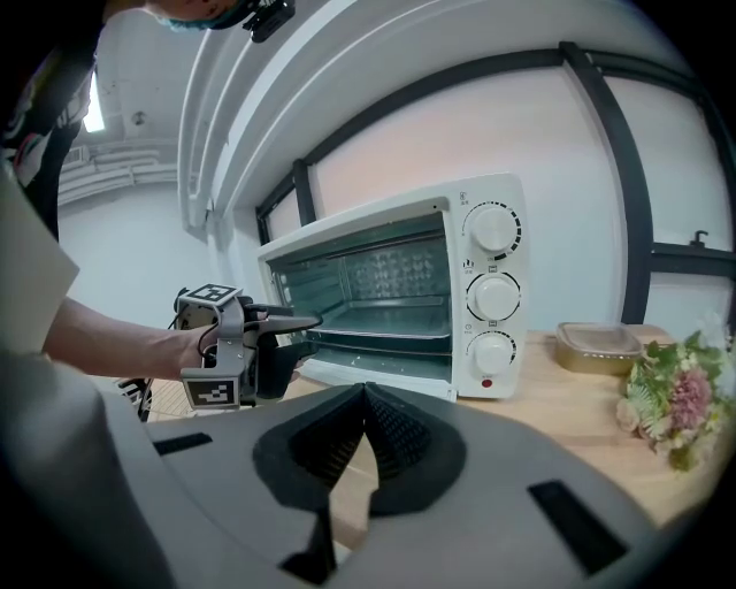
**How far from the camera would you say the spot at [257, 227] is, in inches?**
Looks like 64 inches.

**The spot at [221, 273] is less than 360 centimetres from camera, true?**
yes

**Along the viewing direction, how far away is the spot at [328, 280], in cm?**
Somewhere near 46 centimetres.

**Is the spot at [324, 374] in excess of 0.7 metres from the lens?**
no

